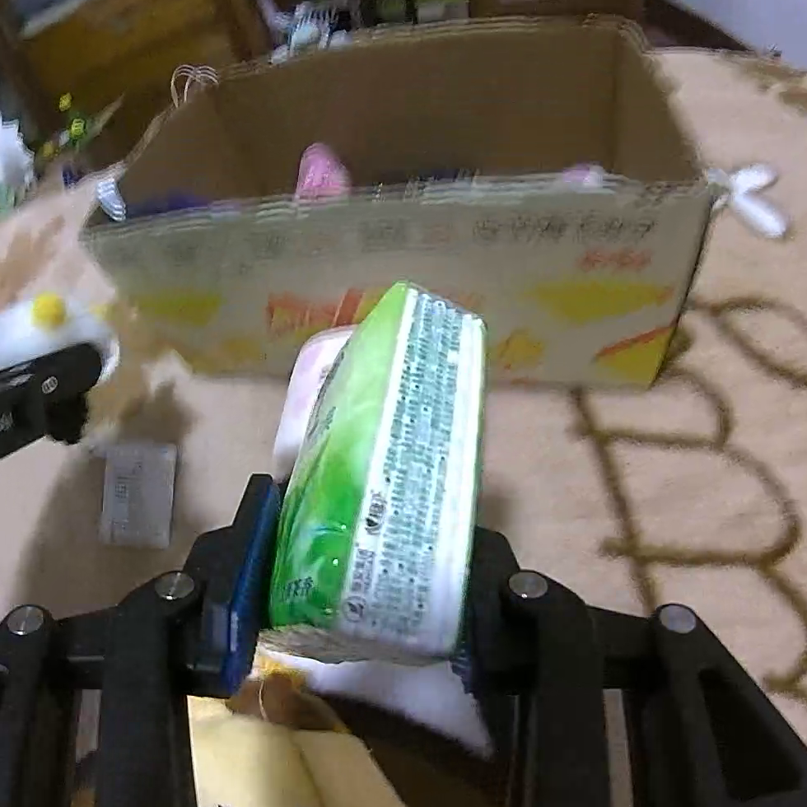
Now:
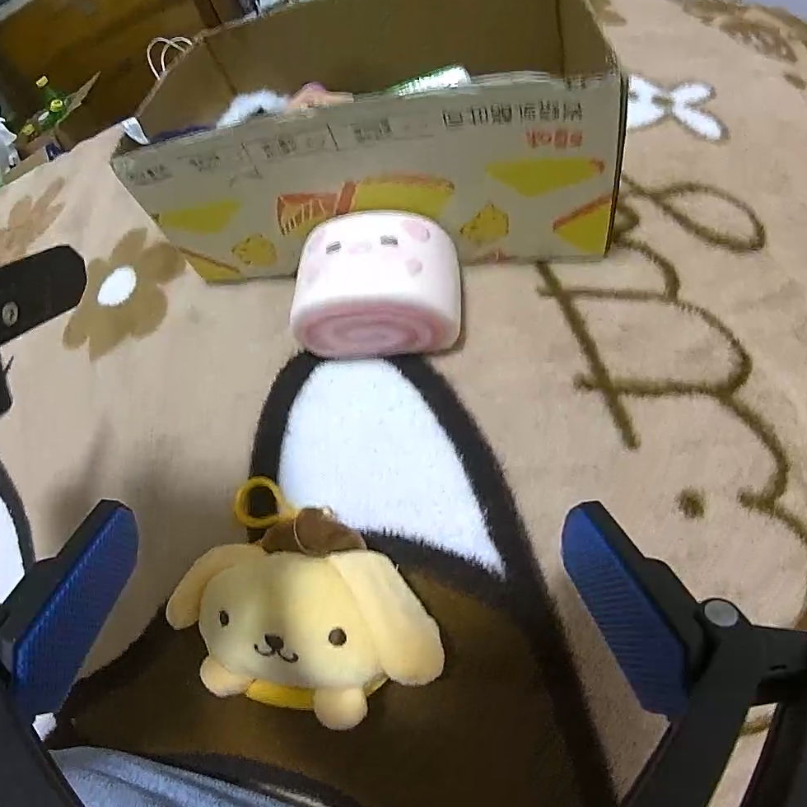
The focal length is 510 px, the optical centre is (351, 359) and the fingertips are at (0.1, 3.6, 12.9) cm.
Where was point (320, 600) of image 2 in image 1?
[280, 781]
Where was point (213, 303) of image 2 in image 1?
[199, 395]
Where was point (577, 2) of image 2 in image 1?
[642, 74]
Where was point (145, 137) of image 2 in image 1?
[121, 212]
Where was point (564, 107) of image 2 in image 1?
[632, 225]
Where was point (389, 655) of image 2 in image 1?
out of view
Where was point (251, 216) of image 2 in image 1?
[237, 316]
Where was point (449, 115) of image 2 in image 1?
[484, 225]
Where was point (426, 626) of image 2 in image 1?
out of view
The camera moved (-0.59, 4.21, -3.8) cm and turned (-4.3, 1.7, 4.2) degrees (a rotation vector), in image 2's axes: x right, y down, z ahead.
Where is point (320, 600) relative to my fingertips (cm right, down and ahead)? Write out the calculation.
Match in image 1: (280, 781)
Lens distortion: too large to triangulate
Estimated depth ≈ 16.7 cm
Right of the camera ≈ -1.1 cm
Down from the camera ≈ 8.6 cm
Offset = (right, down, depth) - fingertips = (-1.1, 8.6, 16.7) - (0.1, 3.6, 12.9) = (-1.2, 5.0, 3.8) cm
Between the fingers? no
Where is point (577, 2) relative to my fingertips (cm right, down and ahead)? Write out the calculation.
Match in image 1: (642, 74)
Lens distortion: noticeable, but triangulation still works here
Without the rotation = (642, 74) rotated by (4.3, -1.7, -4.2) degrees = (612, 6)
Parallax in x = 612 - 577 = 35 px
Pixels from centre = 612 - 351 = 261 px
Depth = (focal length * move right - pixels from centre * move ahead) / parallax = (510 * (-0.59) - 261 * (-3.8)) / 35 = (-300.9 - (-991.8)) / 35 = 690.9 / 35 = 19.7 cm
Right of the camera ≈ 11.8 cm
Down from the camera ≈ -18.6 cm
Offset = (right, down, depth) - fingertips = (11.8, -18.6, 19.7) - (0.1, 3.6, 12.9) = (11.7, -22.2, 6.8) cm
Between the fingers? no
